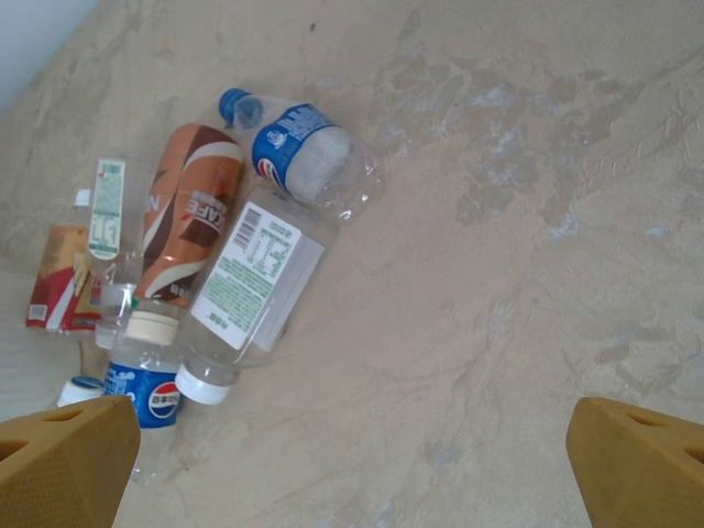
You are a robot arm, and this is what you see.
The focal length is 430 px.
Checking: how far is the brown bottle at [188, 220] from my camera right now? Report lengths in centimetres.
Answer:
30cm
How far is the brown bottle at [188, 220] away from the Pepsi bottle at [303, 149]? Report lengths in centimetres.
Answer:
10cm
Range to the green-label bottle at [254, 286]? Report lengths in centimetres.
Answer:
30cm
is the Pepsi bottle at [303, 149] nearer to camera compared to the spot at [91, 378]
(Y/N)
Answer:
Y
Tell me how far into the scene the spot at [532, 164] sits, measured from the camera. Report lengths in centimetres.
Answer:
28cm
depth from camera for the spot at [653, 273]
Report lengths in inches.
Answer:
10in
